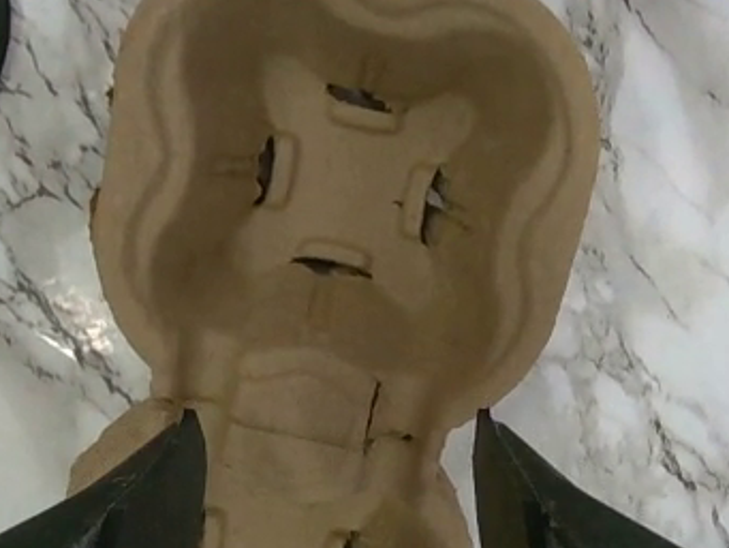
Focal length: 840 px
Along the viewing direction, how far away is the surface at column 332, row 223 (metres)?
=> 0.228
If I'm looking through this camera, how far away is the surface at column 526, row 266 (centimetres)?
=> 19.1
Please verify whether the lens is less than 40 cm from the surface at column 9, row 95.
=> Yes.
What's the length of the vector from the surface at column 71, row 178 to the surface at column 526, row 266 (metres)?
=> 0.139
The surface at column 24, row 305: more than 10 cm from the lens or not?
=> Yes.
